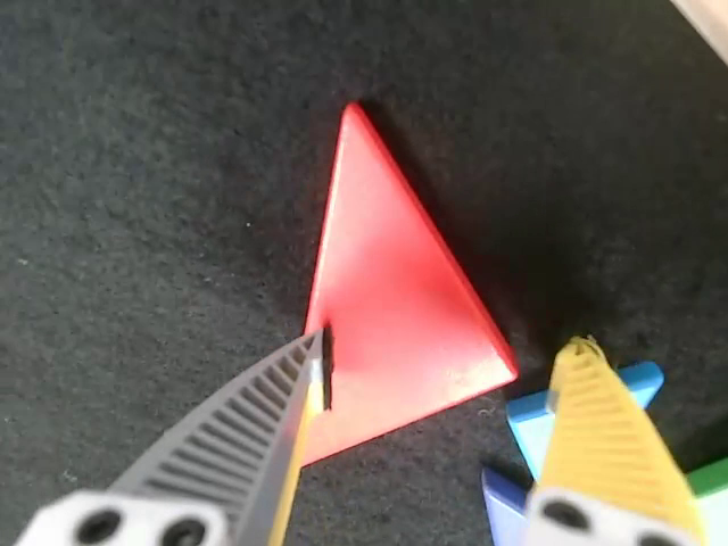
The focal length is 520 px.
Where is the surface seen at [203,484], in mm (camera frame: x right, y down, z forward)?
(-23, 34, 81)

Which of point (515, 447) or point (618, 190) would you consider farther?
point (515, 447)

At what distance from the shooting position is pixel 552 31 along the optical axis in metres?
0.098

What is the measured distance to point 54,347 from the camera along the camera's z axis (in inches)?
5.59

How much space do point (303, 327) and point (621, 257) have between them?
0.075m

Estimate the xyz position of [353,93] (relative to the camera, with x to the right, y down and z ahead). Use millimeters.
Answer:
(0, -36, 107)

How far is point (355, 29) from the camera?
0.337ft

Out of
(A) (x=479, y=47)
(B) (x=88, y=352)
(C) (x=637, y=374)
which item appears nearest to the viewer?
(A) (x=479, y=47)

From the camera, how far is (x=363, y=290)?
0.380 feet

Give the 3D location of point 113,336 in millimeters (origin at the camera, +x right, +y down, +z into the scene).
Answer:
(-63, 18, 138)

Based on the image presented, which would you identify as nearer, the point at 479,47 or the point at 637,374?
the point at 479,47

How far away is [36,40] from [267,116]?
5.2cm

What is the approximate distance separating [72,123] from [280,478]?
0.090 metres

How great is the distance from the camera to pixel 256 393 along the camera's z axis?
101 millimetres

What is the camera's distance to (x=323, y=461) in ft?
0.482

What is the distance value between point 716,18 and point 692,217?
0.038m

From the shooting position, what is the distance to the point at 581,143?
0.105 metres

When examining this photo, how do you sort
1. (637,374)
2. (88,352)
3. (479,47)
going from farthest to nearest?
(88,352) → (637,374) → (479,47)

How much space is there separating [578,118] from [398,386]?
0.233ft

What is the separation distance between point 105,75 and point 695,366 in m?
0.148

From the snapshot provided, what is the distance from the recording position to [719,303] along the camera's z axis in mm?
114

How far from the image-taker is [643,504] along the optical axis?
0.077 metres
